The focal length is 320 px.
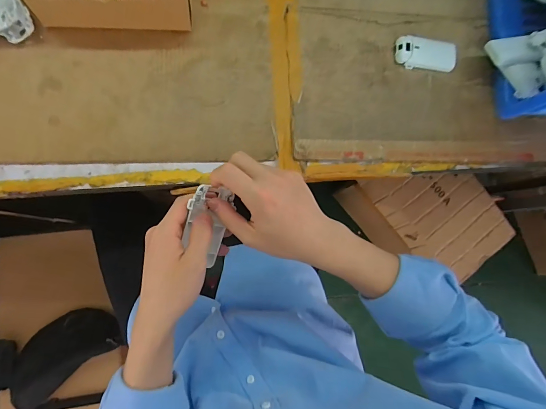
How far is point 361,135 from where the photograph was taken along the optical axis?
475mm

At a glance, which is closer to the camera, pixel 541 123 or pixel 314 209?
pixel 314 209

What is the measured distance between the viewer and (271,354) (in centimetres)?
44.6

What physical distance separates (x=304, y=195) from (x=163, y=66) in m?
0.294

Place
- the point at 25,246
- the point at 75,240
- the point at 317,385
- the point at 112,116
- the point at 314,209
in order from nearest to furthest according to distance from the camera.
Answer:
1. the point at 314,209
2. the point at 317,385
3. the point at 112,116
4. the point at 25,246
5. the point at 75,240

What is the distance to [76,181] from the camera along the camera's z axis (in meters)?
0.410

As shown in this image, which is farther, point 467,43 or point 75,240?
point 75,240

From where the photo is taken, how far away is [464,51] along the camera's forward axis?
51.0cm

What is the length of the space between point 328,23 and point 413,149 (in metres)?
0.225

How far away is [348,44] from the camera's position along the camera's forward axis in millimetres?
482

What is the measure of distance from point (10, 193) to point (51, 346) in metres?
0.491

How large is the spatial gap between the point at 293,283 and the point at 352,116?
28.3 centimetres

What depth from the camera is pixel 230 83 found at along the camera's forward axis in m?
0.448

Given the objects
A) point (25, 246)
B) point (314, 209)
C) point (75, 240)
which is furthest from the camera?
point (75, 240)

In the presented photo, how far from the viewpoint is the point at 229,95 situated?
0.446 metres

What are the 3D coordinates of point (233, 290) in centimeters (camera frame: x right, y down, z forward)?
(-7.0, 14.7, 53.5)

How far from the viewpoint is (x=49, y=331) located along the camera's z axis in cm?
70.0

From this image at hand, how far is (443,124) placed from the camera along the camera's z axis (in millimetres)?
495

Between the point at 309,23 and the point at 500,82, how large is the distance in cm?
29.3

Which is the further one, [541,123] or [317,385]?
[541,123]

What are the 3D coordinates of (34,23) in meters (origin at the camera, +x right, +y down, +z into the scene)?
(-0.321, -0.244, 0.394)

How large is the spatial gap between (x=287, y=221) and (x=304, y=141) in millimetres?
197

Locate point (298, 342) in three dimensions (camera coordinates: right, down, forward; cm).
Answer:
(3.4, 19.2, 44.4)
